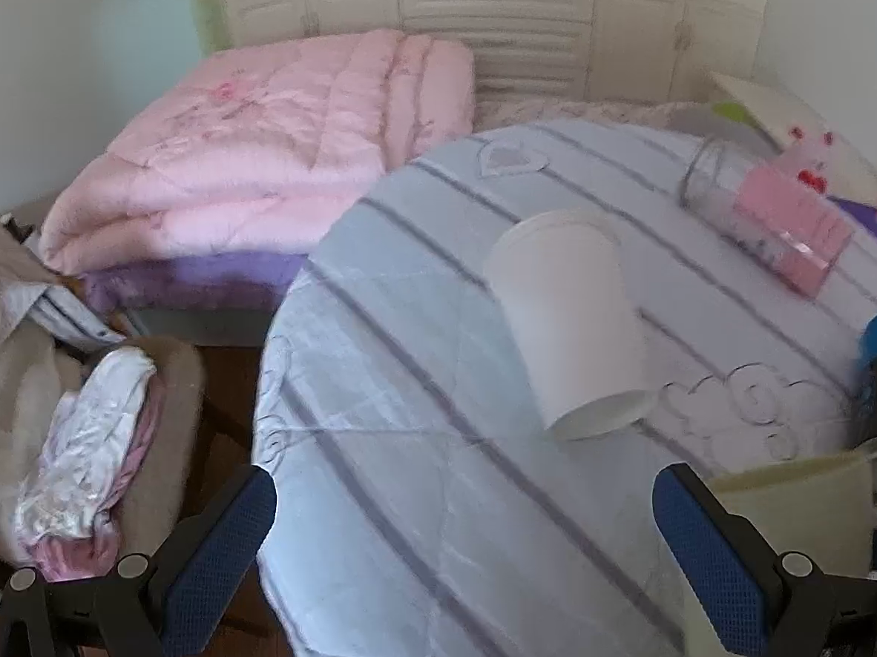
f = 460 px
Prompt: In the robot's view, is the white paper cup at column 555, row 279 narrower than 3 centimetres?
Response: No.

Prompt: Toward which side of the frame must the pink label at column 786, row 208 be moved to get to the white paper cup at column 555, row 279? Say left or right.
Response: Left.

